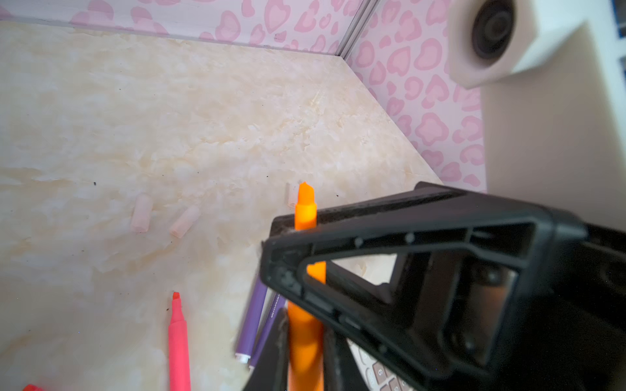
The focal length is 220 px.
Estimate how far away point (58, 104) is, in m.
0.258
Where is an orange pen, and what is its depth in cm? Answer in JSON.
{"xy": [305, 213], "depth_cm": 8.7}
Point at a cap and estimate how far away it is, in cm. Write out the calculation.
Pixel: (141, 213)
Edges: (137, 232), (146, 194)
Span in the image = sqrt((146 - 137)**2 + (232 - 194)**2) = 39 px
Physical span ~ 4.2 cm
Depth = focal length * physical span / span in the image = 220 * 4.2 / 39 = 23.7 cm
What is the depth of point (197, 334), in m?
0.214
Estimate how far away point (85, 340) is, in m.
0.179
